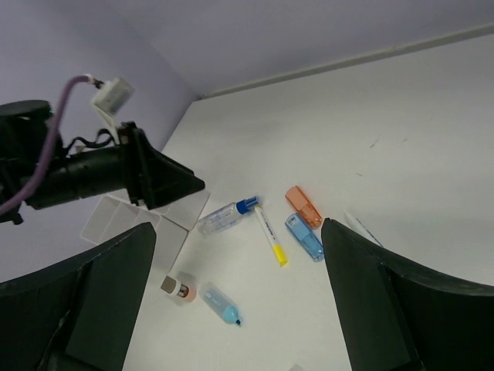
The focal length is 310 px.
The estimated depth of the yellow cap from the camera is 0.45m.
The yellow cap lies to the gripper's right.
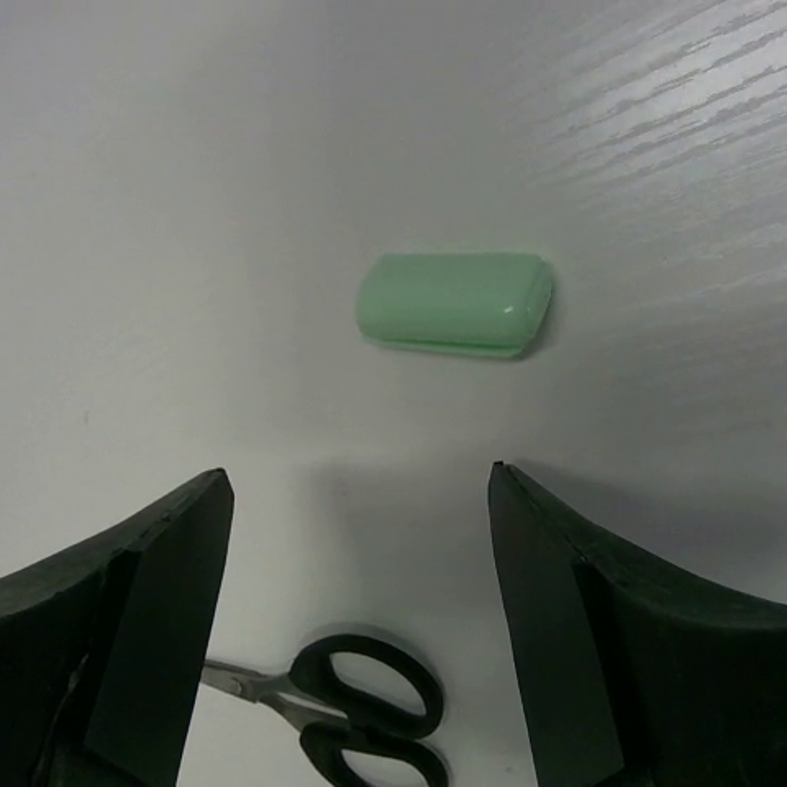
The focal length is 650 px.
The estimated depth of the mint-green cap from the camera is 0.14m.
The mint-green cap lies to the gripper's right.
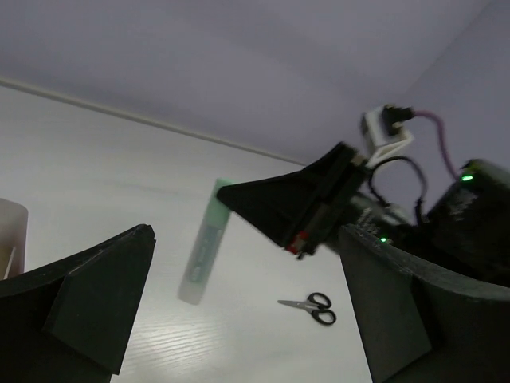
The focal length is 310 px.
The estimated depth of the scissors from the camera is 0.54m.
The scissors lies to the gripper's right.
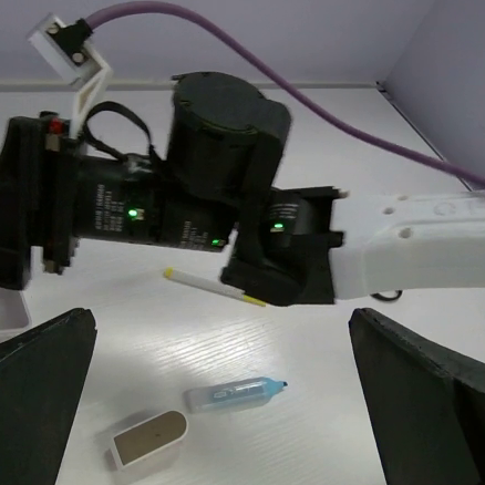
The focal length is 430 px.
The estimated depth of the white arm segment @ (464, 239) from the camera is 0.25m.
The white arm segment @ (464, 239) lies to the gripper's right.
